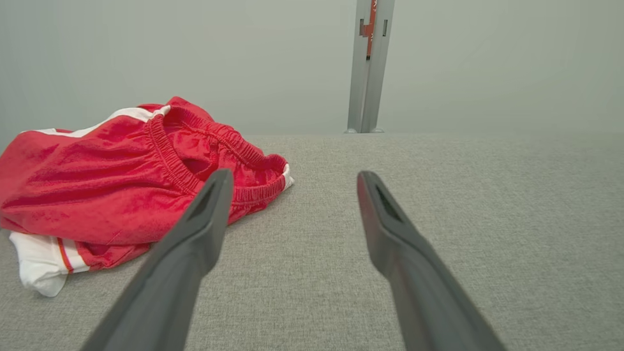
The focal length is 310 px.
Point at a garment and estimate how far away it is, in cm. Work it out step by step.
Position in the image: (120, 187)
Endpoints: (4, 228), (237, 131)
Span in the image = √((237 − 4)² + (228 − 131)²) = 252 px
Actual span ≈ 23.1 cm
Depth = focal length × actual span / span in the image = 310 × 23.1 / 252 = 28.4 cm
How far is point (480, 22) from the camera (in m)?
0.680
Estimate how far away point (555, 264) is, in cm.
24.2
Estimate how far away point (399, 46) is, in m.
0.707
